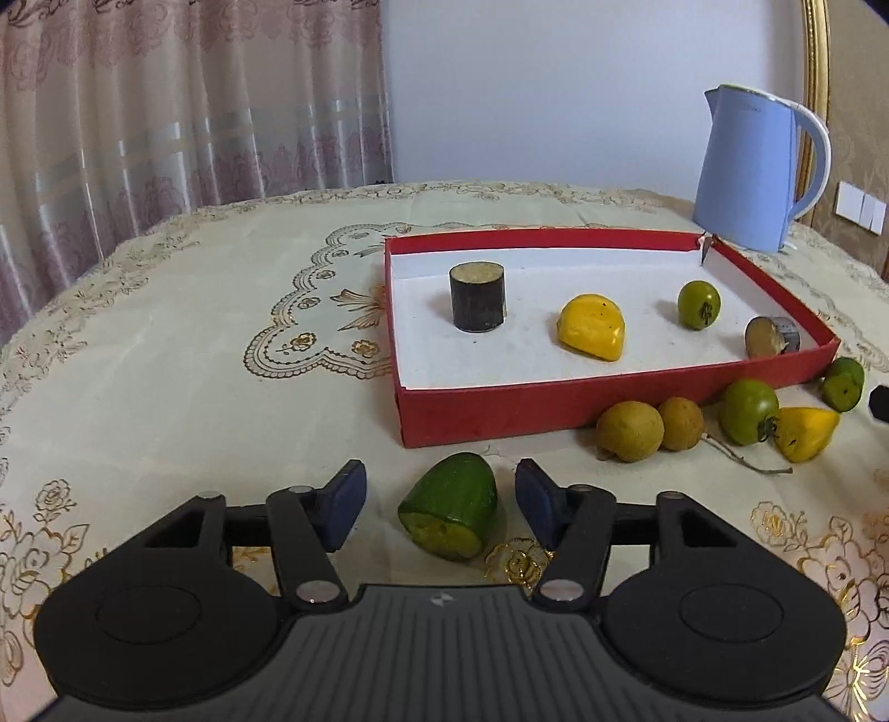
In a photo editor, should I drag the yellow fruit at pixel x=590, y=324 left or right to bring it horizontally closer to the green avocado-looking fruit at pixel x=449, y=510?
left
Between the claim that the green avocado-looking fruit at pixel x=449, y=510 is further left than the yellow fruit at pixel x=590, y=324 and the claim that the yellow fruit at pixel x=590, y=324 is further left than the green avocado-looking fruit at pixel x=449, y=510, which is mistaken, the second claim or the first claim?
the second claim
